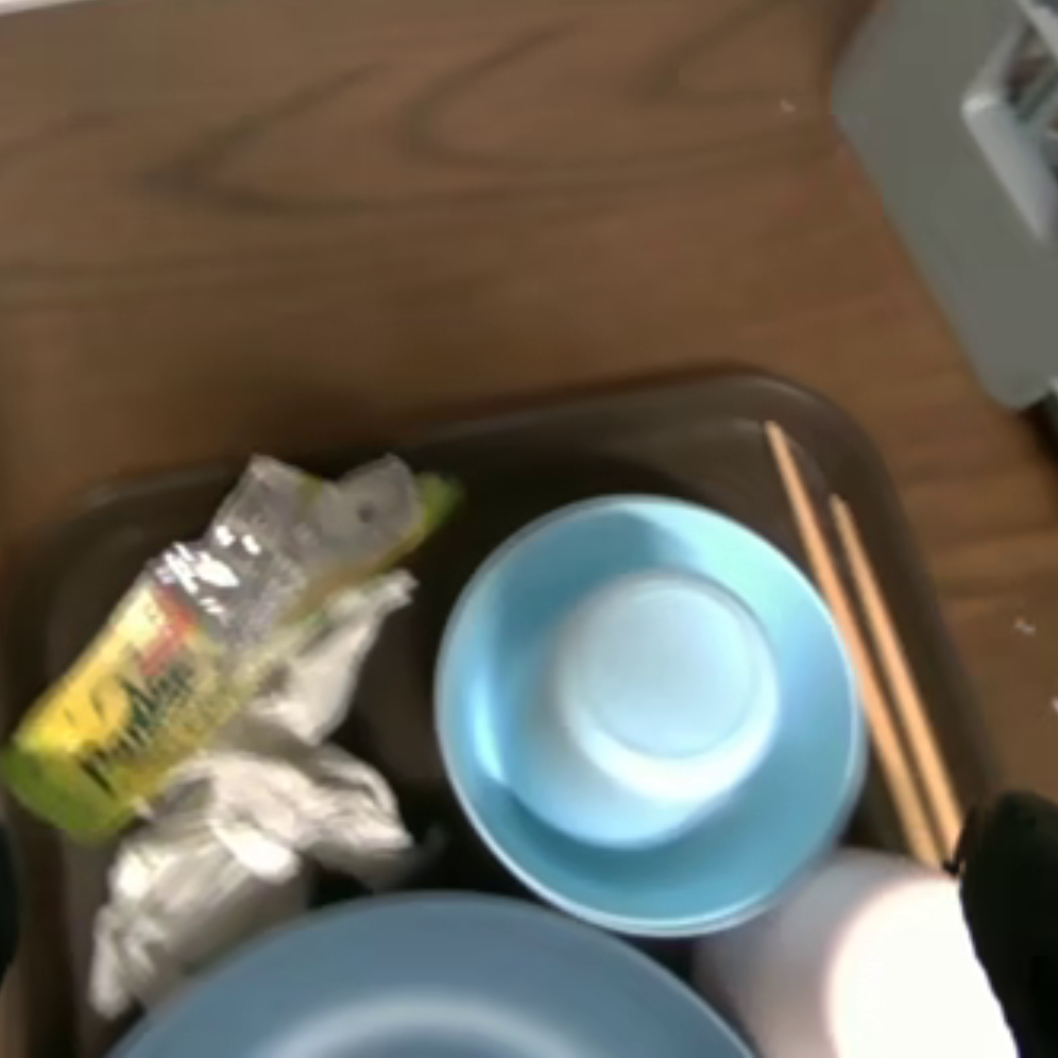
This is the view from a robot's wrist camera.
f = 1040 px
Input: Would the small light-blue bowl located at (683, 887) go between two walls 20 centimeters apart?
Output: yes
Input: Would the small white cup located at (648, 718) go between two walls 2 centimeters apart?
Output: no
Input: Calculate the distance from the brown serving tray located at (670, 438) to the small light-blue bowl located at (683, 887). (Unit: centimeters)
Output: About 15.8 centimeters.
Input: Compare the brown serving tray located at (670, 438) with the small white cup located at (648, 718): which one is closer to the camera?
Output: That's the small white cup.
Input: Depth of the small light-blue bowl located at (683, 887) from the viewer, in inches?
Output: Maybe 10.7 inches.
